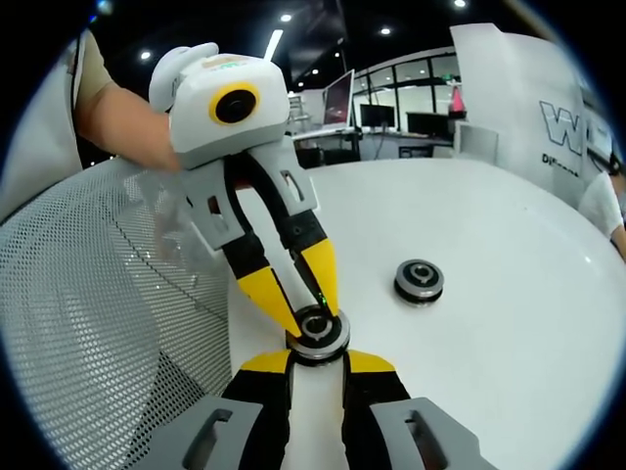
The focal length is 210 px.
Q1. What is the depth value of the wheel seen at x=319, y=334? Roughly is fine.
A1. Roughly 12 centimetres

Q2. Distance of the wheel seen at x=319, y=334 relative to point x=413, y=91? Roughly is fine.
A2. Roughly 408 centimetres

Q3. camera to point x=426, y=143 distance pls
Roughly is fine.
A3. Roughly 169 centimetres

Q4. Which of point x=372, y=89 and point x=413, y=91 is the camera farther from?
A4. Point x=372, y=89

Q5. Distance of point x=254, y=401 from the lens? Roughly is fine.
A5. Roughly 6 centimetres

